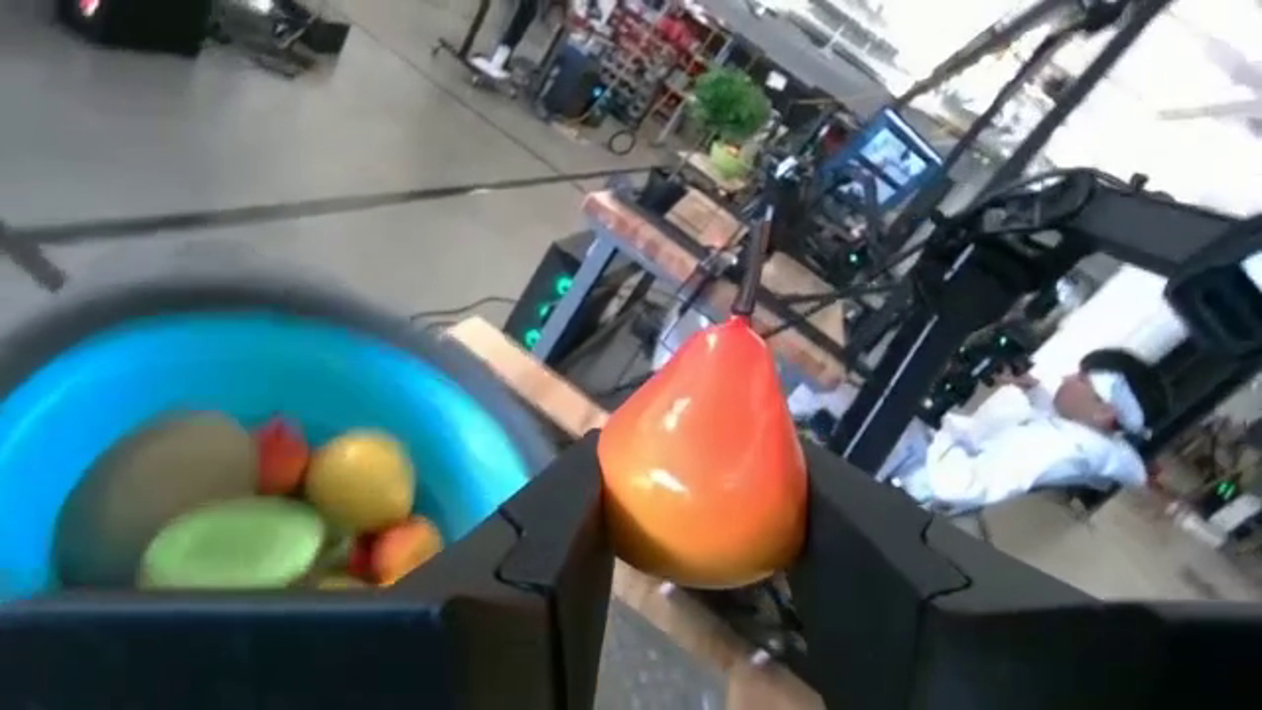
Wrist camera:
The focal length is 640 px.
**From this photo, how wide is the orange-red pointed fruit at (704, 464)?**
around 0.026 m

